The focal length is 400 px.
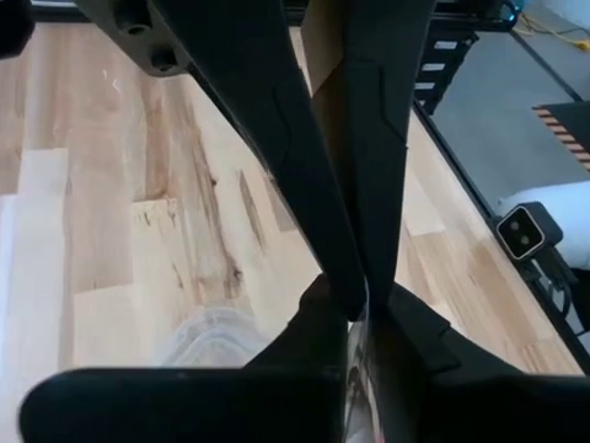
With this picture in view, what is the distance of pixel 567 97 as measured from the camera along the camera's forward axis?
2061 mm

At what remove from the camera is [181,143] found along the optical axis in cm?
42.9

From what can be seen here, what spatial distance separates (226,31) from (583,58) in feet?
10.043

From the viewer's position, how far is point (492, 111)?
6.080 feet

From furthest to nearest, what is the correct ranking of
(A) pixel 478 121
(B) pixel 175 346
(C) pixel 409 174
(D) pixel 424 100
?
(A) pixel 478 121 > (D) pixel 424 100 > (C) pixel 409 174 > (B) pixel 175 346

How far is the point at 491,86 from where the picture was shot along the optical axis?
1.983 meters

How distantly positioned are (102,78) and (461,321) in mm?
468

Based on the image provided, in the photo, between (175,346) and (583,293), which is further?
(583,293)

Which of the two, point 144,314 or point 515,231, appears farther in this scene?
point 515,231

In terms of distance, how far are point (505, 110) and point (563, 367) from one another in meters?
1.848

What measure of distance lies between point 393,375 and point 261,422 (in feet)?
0.141

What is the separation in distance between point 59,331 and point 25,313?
0.031 m

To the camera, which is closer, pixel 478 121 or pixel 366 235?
pixel 366 235

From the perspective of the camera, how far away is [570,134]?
183.3 centimetres

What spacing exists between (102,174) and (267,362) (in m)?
0.379

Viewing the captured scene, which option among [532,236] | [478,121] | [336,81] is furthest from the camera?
[478,121]

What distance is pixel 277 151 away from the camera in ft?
0.244

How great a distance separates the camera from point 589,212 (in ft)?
2.036

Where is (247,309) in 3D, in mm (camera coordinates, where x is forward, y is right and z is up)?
(330, -39, -73)

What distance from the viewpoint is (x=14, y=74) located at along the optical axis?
1.472 ft

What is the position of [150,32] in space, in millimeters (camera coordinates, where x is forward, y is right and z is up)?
(84, -30, 39)

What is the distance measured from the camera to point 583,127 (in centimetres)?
188.8

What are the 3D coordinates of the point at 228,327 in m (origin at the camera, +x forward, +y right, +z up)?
(0.318, -0.053, -0.085)
